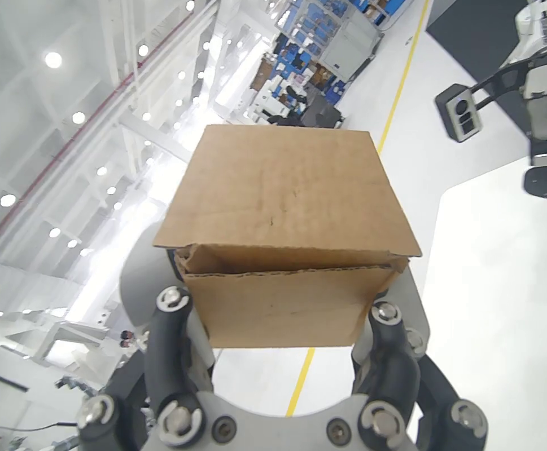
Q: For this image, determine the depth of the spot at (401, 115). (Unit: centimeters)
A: 300.3 centimeters.
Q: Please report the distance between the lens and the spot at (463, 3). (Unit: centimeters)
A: 82.3 centimeters.
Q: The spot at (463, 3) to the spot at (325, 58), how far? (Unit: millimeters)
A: 6024 millimeters.
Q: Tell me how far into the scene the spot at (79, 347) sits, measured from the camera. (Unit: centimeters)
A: 583.4 centimeters.
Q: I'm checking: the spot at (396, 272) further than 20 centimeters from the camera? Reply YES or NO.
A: NO.
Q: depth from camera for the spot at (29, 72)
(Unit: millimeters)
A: 4463 millimeters.
